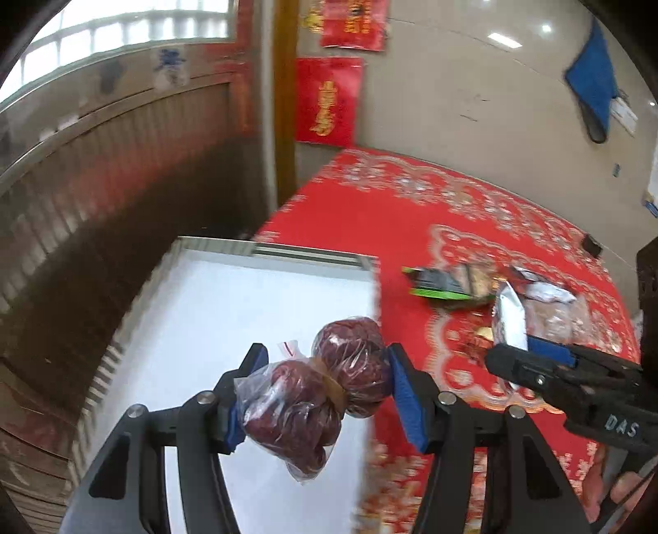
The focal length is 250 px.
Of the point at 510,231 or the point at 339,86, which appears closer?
the point at 510,231

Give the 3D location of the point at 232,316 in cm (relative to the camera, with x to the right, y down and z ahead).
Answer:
(-8.9, 3.3, 23.3)

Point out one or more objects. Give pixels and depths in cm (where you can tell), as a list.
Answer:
- white tray [198, 312]: 23.1 cm
- blue cloth [592, 78]

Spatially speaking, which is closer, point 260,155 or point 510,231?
point 510,231

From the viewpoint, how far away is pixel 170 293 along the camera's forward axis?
0.773ft

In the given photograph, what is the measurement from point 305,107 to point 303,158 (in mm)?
164

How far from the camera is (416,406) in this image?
74 millimetres

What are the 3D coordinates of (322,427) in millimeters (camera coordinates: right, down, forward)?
(-1, 53, 81)

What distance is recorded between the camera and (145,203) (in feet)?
1.013

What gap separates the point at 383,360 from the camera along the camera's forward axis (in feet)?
0.324

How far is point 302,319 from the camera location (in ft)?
0.769

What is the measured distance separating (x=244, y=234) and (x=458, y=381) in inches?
24.34

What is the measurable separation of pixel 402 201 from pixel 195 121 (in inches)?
15.88

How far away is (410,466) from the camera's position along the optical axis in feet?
0.494

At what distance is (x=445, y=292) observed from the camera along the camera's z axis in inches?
9.36

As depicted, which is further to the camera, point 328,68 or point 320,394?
point 328,68

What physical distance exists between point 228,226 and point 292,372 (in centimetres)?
55.9

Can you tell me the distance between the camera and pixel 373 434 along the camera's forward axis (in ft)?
0.556
